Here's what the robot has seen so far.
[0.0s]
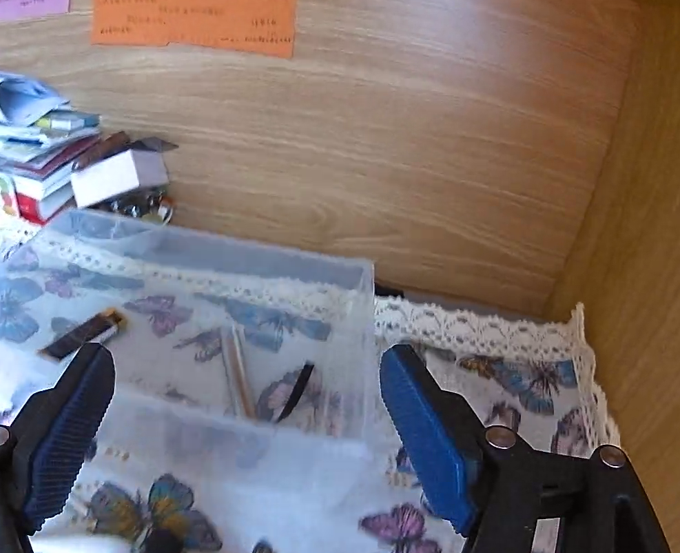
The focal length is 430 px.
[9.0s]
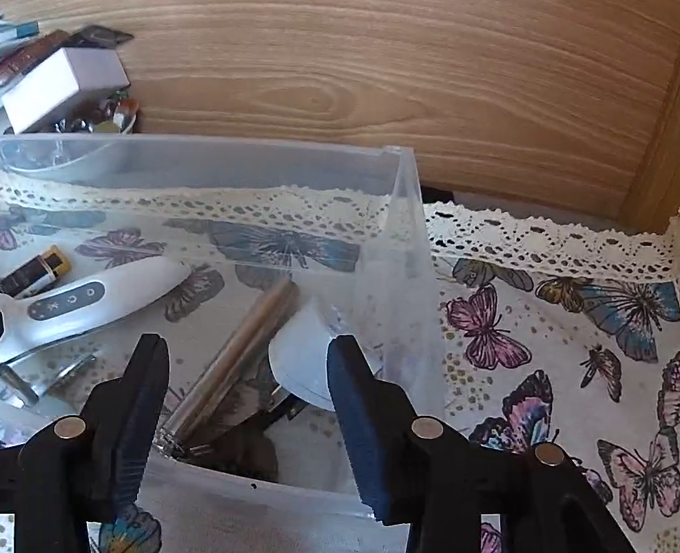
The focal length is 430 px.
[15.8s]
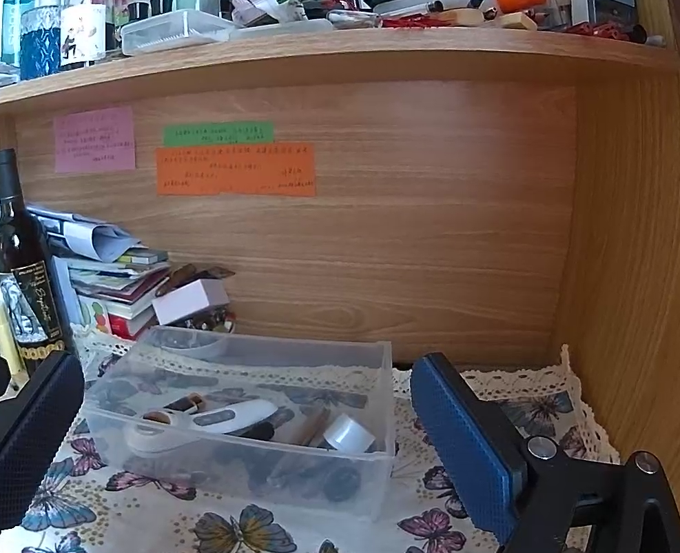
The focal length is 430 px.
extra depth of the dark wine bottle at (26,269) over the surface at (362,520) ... 6.1 cm
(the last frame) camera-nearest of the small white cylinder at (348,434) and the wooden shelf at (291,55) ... The wooden shelf
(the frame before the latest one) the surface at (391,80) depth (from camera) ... 27.5 cm
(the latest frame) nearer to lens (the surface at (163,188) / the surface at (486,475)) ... The surface at (486,475)
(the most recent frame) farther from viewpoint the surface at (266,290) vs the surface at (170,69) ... The surface at (266,290)
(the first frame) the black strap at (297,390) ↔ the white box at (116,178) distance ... 23.8 cm
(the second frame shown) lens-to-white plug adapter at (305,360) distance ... 15.4 cm
